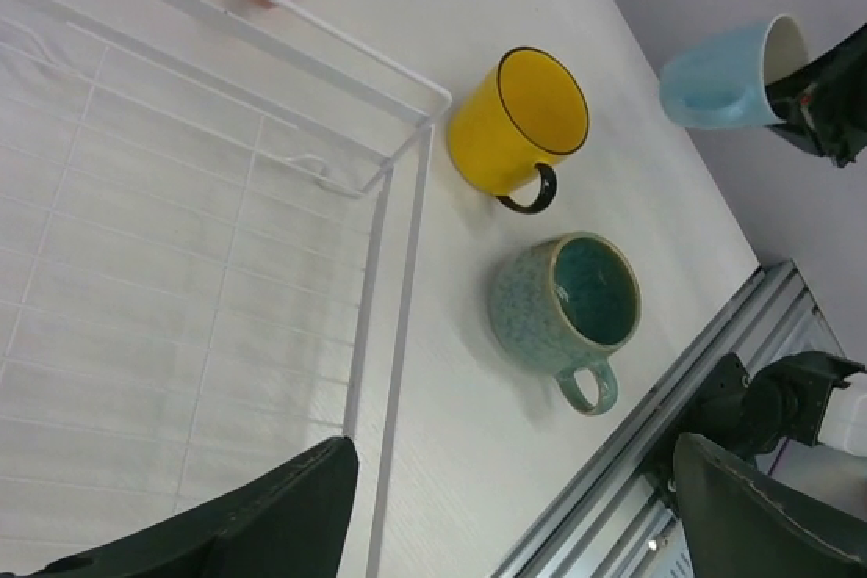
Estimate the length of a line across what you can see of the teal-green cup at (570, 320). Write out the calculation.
Real size: about 11.4 cm
Edges: (531, 369), (622, 257)
Size in the image = sqrt((622 - 531)^2 + (369 - 257)^2) = 144 px
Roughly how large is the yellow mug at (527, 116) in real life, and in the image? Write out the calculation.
Real size: about 11.6 cm
Edges: (483, 190), (560, 62)
Size in the image = sqrt((560 - 483)^2 + (190 - 62)^2) = 149 px
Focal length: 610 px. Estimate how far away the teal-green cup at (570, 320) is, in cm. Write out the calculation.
Depth = focal length * real size / size in the image = 610 * 11.4 / 144 = 48.3 cm
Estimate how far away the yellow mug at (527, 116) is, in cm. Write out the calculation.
Depth = focal length * real size / size in the image = 610 * 11.6 / 149 = 47.5 cm
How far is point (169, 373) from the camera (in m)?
0.359
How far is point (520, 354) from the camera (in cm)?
47.8
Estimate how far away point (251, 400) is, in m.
0.383
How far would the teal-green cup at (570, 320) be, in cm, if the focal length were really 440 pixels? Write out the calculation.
Depth = focal length * real size / size in the image = 440 * 11.4 / 144 = 34.8 cm
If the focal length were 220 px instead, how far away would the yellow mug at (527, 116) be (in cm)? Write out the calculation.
Depth = focal length * real size / size in the image = 220 * 11.6 / 149 = 17.1 cm
